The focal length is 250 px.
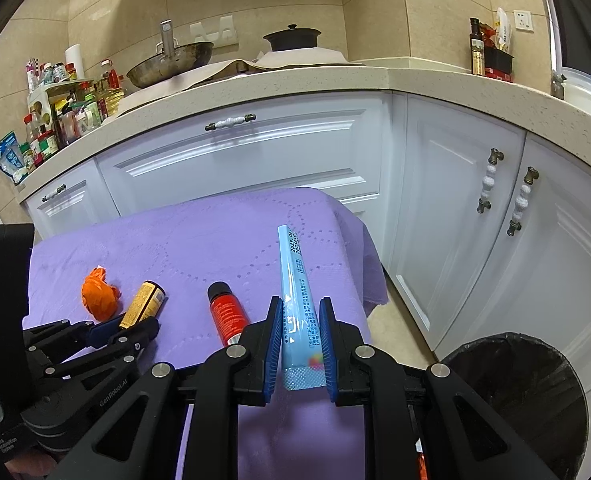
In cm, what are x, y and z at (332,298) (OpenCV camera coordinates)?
(2.8, 4.5, 18.7)

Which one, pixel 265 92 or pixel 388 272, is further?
pixel 388 272

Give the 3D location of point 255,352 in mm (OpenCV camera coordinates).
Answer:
(-14, 40, 81)

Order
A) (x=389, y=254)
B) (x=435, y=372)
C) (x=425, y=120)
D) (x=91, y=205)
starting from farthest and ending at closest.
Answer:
(x=389, y=254) → (x=91, y=205) → (x=425, y=120) → (x=435, y=372)

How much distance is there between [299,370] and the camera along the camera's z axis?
10.2cm

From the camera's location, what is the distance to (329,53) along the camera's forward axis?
1.936 ft

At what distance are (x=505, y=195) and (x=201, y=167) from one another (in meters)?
0.649

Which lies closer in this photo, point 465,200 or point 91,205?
point 465,200

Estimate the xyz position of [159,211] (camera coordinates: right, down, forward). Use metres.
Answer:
(-0.216, -0.046, 0.350)

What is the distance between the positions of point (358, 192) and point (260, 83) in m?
0.418

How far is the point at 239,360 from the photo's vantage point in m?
0.074

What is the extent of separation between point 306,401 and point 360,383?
7.8 centimetres

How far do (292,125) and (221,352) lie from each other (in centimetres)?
57.7

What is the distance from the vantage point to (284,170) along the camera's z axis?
24.44 inches

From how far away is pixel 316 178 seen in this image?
25.89 inches

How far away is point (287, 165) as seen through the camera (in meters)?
0.613

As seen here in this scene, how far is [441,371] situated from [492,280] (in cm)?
44.2

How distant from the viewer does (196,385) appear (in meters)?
0.064

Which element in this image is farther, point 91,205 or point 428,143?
point 91,205

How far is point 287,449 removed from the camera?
0.326 ft

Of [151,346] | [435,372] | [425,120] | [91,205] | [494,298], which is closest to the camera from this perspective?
[435,372]

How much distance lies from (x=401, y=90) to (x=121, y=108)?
2.598ft

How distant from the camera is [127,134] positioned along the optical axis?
0.455m
